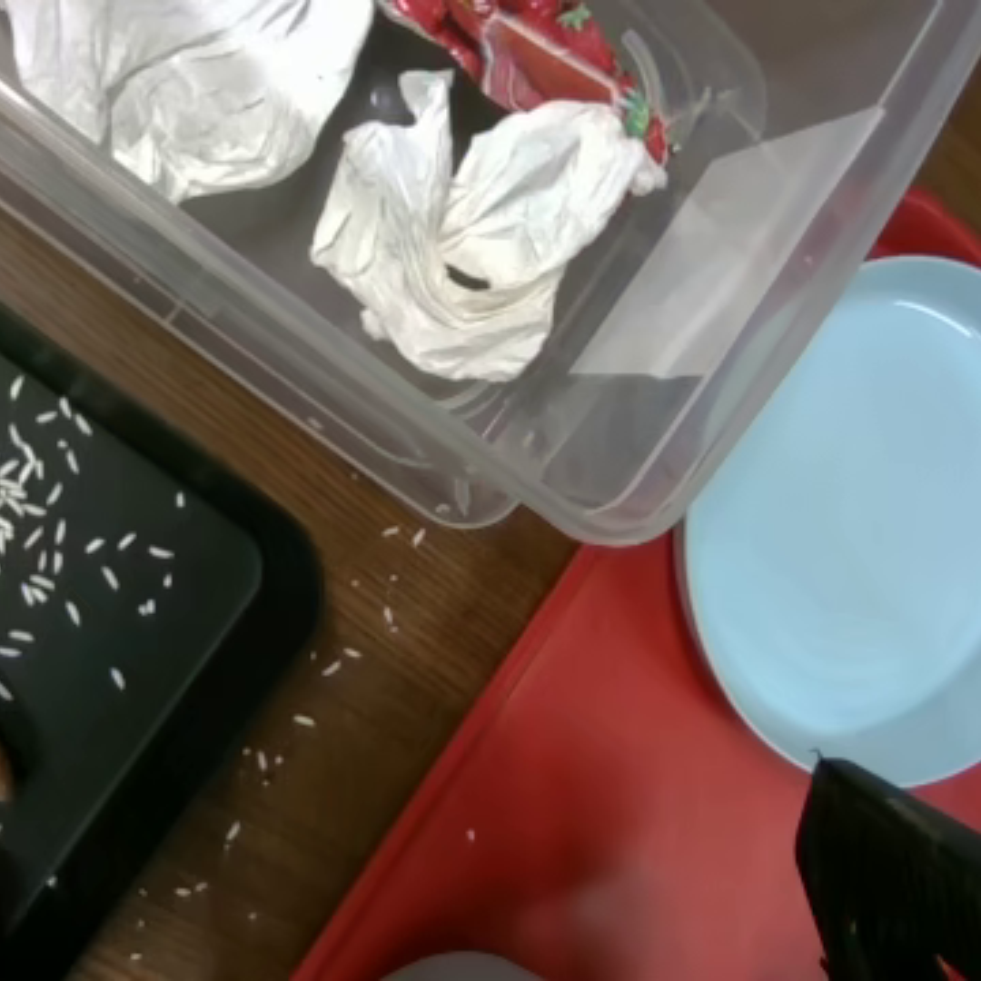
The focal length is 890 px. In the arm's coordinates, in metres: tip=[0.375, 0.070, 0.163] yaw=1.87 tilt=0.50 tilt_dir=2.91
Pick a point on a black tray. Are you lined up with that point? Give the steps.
Black tray: pixel (162, 628)
Spot straight below the gripper: (215, 589)
Error right in the picture: about -0.016 m
Error up in the picture: about -0.011 m
Picture right, in the arm's axes = (cos(yaw), sin(yaw)) = (cos(1.87), sin(1.87)) = (-0.295, 0.956)
Picture up, in the arm's axes = (-sin(yaw), cos(yaw)) = (-0.956, -0.295)
Move = error right * picture right + error up * picture up = -0.016 * (-0.295, 0.956) + (-0.011) * (-0.956, -0.295) = (0.015, -0.012) m
Target = tip + move = (0.375, 0.070) + (0.015, -0.012) = (0.390, 0.058) m
Length of the move = sqrt(0.015^2 + (-0.012)^2) = 0.019 m
Lined up (within 0.02 m)? 0.019 < 0.02, so yes
